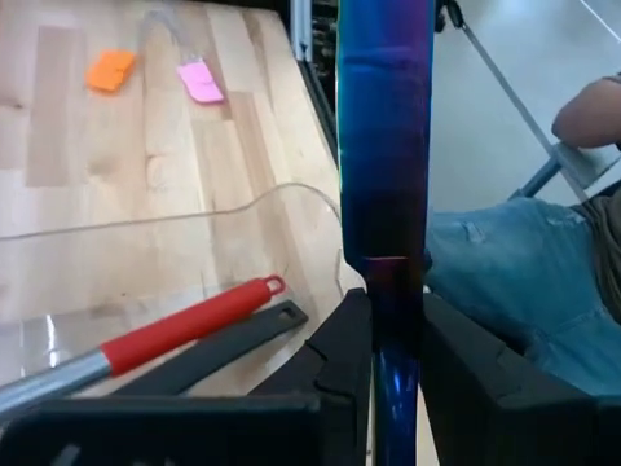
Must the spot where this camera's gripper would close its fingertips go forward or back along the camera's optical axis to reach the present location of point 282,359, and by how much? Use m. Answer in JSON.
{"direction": "forward", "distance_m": 0.217}

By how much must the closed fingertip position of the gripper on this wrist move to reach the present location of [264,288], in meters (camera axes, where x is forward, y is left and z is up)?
(0.196, 0.054, -0.019)

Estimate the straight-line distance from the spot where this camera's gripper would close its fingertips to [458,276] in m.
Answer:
0.484

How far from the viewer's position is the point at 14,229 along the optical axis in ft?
1.108

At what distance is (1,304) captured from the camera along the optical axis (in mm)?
306

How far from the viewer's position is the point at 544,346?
56.6 centimetres

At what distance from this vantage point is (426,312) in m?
0.090

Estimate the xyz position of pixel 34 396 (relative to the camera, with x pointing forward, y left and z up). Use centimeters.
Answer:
(20.6, 12.7, -7.6)

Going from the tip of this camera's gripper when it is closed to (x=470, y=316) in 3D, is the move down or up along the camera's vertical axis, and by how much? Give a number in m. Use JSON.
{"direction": "down", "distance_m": 0.099}

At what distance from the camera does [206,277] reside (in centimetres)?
35.0

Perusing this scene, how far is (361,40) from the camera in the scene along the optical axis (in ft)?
0.286

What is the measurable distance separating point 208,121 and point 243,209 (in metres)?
0.116

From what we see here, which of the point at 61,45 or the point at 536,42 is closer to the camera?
the point at 61,45

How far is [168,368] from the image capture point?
23.5cm

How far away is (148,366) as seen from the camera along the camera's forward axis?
26.7cm

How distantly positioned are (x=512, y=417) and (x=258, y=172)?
38.9cm

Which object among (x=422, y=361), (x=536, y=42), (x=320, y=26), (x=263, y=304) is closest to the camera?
(x=422, y=361)

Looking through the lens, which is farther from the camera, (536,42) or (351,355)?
(536,42)

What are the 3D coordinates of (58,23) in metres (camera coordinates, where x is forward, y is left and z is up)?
(0.474, 0.266, 0.222)

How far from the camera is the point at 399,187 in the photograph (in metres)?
0.091

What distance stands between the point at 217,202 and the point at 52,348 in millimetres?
168

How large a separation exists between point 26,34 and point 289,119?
27.3 centimetres

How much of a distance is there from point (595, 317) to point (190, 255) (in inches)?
21.89

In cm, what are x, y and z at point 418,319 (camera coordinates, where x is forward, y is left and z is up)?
(9.4, -2.5, -2.0)

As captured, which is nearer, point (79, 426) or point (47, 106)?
point (79, 426)

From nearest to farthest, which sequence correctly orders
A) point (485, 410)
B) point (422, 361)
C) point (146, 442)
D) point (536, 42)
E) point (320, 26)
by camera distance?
1. point (146, 442)
2. point (485, 410)
3. point (422, 361)
4. point (320, 26)
5. point (536, 42)

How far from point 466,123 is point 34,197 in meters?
2.050
